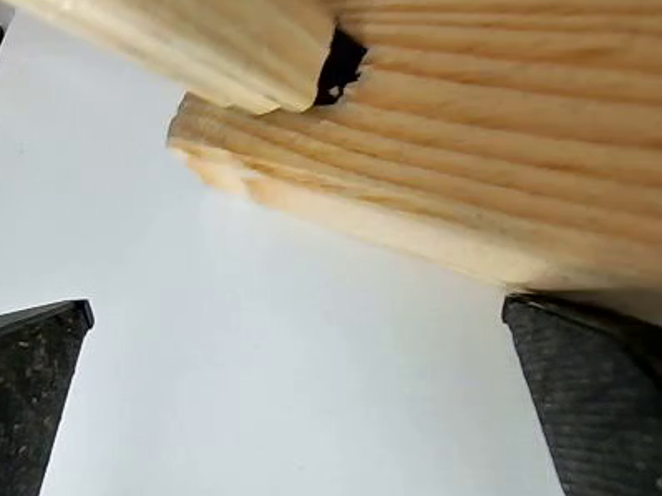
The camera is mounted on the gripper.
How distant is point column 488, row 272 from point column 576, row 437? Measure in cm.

3.5 cm

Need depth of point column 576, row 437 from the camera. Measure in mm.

75 mm

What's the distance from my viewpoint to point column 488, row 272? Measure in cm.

10.2 cm

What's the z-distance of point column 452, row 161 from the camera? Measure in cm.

9.5 cm

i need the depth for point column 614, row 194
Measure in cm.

7.9 cm

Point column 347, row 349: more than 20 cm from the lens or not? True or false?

False

